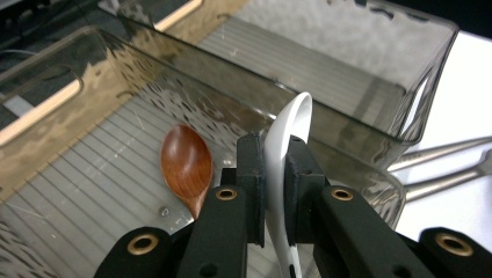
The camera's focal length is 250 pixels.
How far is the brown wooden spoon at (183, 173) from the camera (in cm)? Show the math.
Actual span ~ 4.2 cm
Endpoints: (169, 185), (210, 152)
Span in pixels = sqrt((210 - 169)**2 + (185 - 152)**2) = 53 px
Distance = focal length * actual span / span in pixels = 250 * 4.2 / 53 = 19.8 cm
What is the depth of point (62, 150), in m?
0.23
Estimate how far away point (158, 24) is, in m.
0.27
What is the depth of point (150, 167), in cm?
21.9
